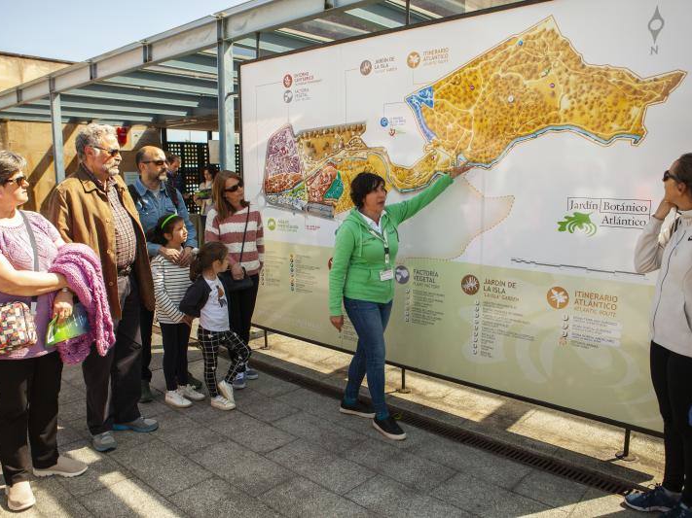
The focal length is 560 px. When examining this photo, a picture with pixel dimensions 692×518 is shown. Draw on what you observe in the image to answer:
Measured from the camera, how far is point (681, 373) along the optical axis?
2619 mm

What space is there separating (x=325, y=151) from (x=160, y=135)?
34.3 ft

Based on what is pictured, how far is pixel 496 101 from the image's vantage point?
3.56m

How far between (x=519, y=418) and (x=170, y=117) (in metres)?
10.8

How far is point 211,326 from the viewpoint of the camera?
13.8ft

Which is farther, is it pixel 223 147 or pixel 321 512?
pixel 223 147

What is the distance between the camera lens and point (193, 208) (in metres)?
14.1

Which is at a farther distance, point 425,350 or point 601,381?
point 425,350

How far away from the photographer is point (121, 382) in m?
3.82

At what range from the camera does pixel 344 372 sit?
16.8ft

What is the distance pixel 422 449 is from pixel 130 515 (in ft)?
5.89

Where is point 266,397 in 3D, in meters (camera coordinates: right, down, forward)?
(-0.65, 1.13, 4.57)

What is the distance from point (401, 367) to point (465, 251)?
116 centimetres

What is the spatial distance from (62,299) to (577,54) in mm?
3163

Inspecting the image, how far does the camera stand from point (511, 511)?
294 centimetres

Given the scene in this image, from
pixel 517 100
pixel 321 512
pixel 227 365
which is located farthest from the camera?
pixel 227 365

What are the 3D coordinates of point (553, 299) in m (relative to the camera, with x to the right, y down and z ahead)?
(1.28, 0.25, 3.43)

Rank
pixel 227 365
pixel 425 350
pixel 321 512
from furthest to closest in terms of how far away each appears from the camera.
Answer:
pixel 227 365 → pixel 425 350 → pixel 321 512

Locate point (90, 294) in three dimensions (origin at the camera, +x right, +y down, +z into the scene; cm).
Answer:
(-139, 20, 304)

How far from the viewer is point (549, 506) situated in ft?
9.80

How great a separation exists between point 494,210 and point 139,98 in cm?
868

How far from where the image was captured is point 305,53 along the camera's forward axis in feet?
15.5

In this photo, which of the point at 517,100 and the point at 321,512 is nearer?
the point at 321,512
